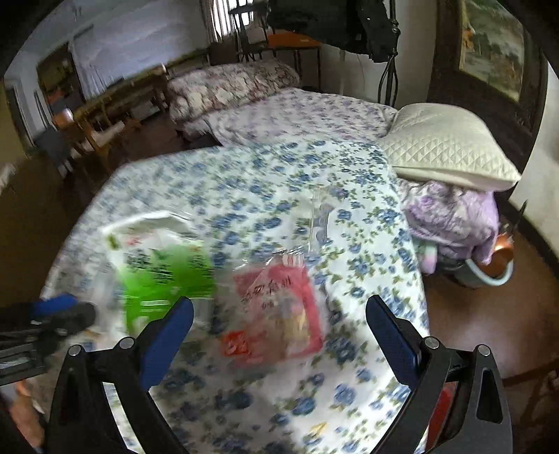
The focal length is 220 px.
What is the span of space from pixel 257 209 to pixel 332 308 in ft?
0.415

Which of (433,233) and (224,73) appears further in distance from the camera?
(224,73)

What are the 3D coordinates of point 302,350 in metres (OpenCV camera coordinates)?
(0.015, 0.076, 0.131)

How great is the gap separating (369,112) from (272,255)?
97.2 cm

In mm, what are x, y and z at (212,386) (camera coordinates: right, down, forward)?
(-47, 102, 117)

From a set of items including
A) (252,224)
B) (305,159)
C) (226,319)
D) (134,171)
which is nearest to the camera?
(226,319)

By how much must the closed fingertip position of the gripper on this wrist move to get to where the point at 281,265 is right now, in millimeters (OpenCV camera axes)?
(0, -14, 46)

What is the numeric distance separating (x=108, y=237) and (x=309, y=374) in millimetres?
162

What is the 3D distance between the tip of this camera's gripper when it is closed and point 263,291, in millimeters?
36

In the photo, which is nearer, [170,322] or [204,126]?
[170,322]

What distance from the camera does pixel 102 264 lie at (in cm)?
19.4

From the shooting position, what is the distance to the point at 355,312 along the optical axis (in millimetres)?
143

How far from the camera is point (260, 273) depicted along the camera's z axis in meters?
0.172

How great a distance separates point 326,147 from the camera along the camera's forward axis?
287mm

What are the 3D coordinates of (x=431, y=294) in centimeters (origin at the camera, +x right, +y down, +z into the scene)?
(53.9, 20.1, 61.2)

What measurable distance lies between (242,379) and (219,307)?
0.191ft

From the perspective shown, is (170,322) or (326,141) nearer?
(170,322)

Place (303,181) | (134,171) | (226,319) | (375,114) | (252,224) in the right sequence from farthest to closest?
1. (375,114)
2. (134,171)
3. (303,181)
4. (252,224)
5. (226,319)

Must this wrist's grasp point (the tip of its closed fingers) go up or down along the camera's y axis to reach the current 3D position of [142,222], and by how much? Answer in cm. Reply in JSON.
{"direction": "up", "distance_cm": 4.7}

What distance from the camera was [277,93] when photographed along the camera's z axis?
1148 millimetres

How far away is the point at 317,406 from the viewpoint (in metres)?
0.105

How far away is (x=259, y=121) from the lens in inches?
31.54

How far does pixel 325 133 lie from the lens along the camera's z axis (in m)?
0.662

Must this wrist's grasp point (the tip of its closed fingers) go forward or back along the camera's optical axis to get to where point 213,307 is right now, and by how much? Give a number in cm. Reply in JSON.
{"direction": "forward", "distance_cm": 2.8}

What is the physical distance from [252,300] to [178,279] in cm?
6.1

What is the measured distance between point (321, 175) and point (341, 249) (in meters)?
0.107

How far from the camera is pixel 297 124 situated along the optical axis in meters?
0.763
